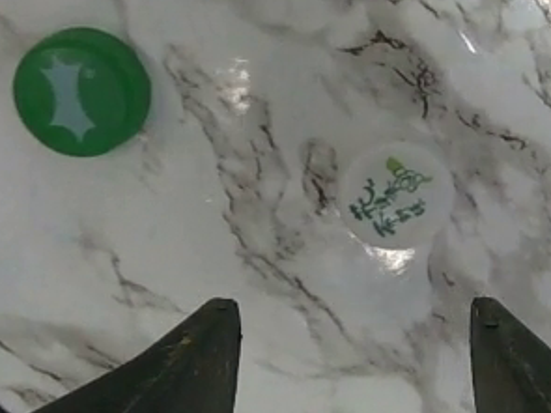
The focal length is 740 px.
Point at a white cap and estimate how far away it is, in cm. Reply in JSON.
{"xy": [396, 187], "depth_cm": 19.4}
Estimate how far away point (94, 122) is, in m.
0.172
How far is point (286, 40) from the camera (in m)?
0.179
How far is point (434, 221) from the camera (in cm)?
19.9
